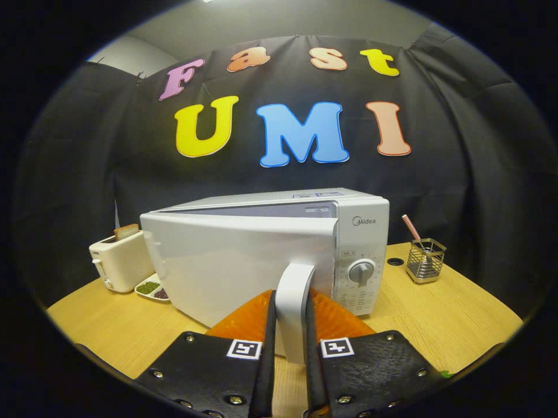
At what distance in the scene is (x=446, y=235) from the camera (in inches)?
22.48

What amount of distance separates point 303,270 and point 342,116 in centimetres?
73.5

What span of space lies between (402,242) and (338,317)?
736 mm

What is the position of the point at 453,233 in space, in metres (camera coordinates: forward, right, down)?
(0.556, 0.745, 0.110)

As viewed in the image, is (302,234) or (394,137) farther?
(394,137)

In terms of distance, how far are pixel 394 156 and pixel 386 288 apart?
0.570 meters

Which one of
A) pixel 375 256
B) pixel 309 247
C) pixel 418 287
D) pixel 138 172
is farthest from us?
pixel 138 172

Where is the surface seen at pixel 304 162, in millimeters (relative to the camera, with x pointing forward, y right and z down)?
(687, 94, -198)

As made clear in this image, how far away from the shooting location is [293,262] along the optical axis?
13.7 cm

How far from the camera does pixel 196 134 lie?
0.736 meters

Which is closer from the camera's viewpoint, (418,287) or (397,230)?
(418,287)

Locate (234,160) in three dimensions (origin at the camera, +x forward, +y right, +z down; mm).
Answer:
(724, -178, -222)

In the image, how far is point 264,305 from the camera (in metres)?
0.112

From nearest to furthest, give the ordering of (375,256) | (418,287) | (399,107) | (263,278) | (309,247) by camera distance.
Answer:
(309,247) < (263,278) < (375,256) < (418,287) < (399,107)

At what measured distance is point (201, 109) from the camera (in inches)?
28.48

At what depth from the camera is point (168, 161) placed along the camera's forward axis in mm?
764

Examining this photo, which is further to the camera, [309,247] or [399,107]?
[399,107]

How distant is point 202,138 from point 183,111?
242 mm

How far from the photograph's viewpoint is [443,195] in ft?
1.866

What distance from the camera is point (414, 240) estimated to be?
40.0 centimetres

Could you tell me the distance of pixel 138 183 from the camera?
0.792 meters

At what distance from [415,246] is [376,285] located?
0.239m

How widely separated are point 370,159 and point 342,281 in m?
0.583
